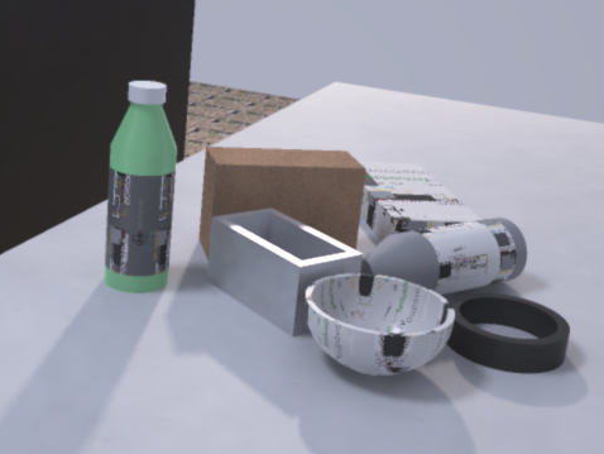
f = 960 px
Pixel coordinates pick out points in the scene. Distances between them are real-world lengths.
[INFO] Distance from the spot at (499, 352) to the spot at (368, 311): 10.2cm
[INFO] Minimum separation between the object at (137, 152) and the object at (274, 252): 3.4cm
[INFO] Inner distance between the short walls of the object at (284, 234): 10.4cm
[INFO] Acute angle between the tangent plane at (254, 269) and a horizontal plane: 90 deg
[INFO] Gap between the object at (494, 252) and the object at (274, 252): 0.7cm
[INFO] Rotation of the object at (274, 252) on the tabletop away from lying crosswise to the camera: 51 deg
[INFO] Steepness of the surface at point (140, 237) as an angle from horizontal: 90 deg
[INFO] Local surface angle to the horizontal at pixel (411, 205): 0 deg
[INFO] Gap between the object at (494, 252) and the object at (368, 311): 2.6cm
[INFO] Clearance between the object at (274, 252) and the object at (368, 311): 0.6cm
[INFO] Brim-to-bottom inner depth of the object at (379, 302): 4.6cm
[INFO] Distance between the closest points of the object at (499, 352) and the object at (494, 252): 2.6cm
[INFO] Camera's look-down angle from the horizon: 19 deg
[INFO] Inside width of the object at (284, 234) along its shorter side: 4.8cm
